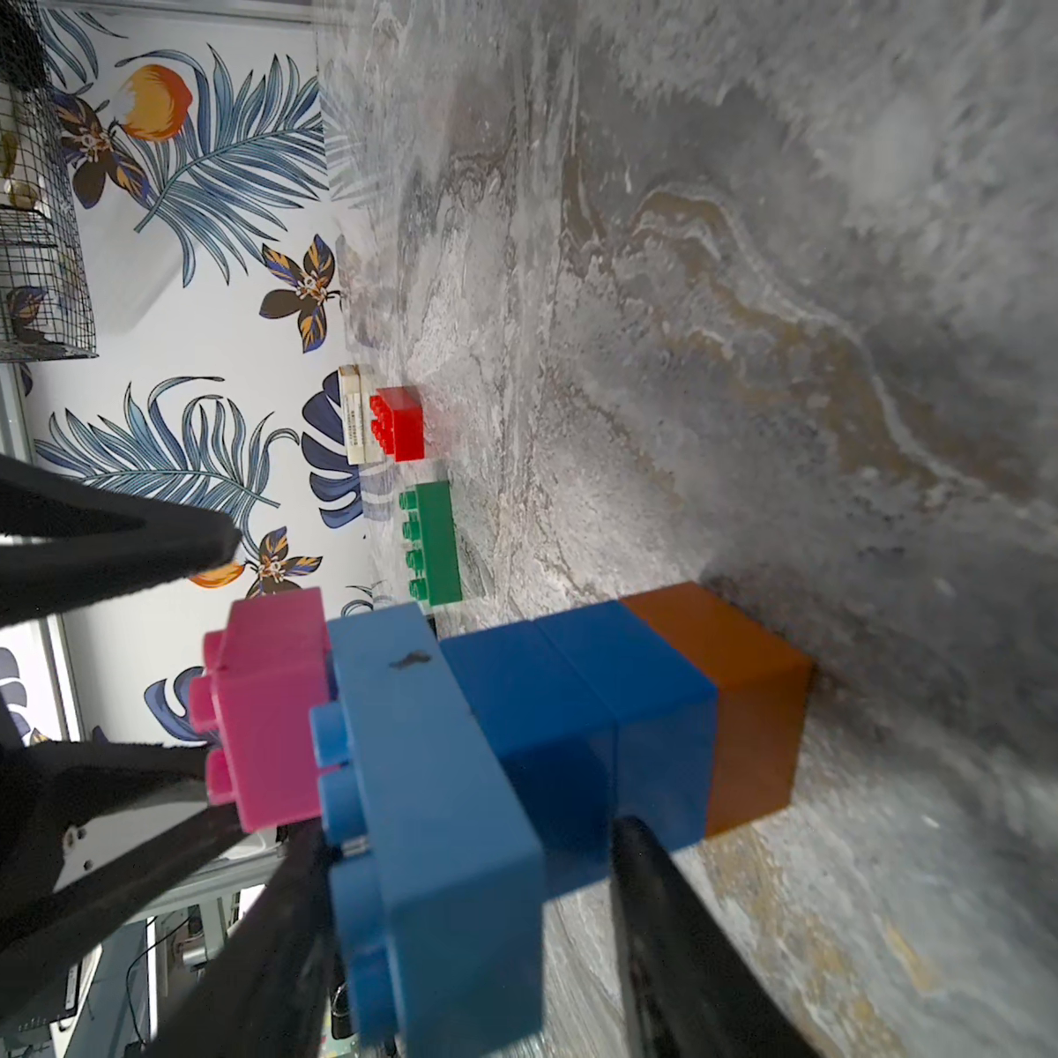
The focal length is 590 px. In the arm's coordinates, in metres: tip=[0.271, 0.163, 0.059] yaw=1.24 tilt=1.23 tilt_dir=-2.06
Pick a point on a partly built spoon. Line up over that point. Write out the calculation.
Partly built spoon: at (577, 715)
Where the gripper would land: (774, 768)
Error right in the picture ≈ 0.003 m
Error up in the picture ≈ 0.023 m
Picture right, in the arm's axes = (cos(yaw), sin(yaw)) = (cos(1.24), sin(1.24)) = (0.325, 0.946)
Picture up, in the arm's axes = (-sin(yaw), cos(yaw)) = (-0.946, 0.325)
Move = error right * picture right + error up * picture up = 0.003 * (0.325, 0.946) + 0.023 * (-0.946, 0.325) = (-0.021, 0.010) m
Goal = tip + move = (0.271, 0.163) + (-0.021, 0.010) = (0.250, 0.173) m
Distance to move = sqrt((-0.021)^2 + 0.010^2) = 0.023 m
Lined up before moving (within 0.02 m)? 0.023 >= 0.02, so no
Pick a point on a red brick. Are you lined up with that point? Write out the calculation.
Red brick: at (399, 421)
Where the gripper would land: (774, 768)
Error right in the picture ≈ -0.287 m
Error up in the picture ≈ 0.019 m
Picture right, in the arm's axes = (cos(yaw), sin(yaw)) = (cos(1.24), sin(1.24)) = (0.325, 0.946)
Picture up, in the arm's axes = (-sin(yaw), cos(yaw)) = (-0.946, 0.325)
Move = error right * picture right + error up * picture up = -0.287 * (0.325, 0.946) + 0.019 * (-0.946, 0.325) = (-0.111, -0.265) m
Goal = tip + move = (0.271, 0.163) + (-0.111, -0.265) = (0.160, -0.102) m
Distance to move = sqrt((-0.111)^2 + (-0.265)^2) = 0.287 m
Lined up (within 0.02 m)? 0.287 >= 0.02, so no
